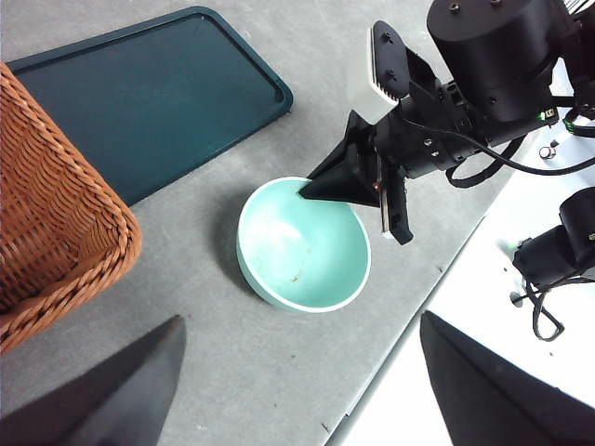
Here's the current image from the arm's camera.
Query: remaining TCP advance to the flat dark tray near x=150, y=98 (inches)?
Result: Moving straight along its axis, the tool tip reaches the level of the flat dark tray near x=150, y=98 after 12.7 in.
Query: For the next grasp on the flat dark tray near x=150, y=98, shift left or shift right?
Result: In this image, the flat dark tray near x=150, y=98 sits on the gripper's left.
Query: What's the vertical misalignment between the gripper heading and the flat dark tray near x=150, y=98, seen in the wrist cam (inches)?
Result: Relative to where the jaws point in the wrist view, the flat dark tray near x=150, y=98 is 1.6 in up.
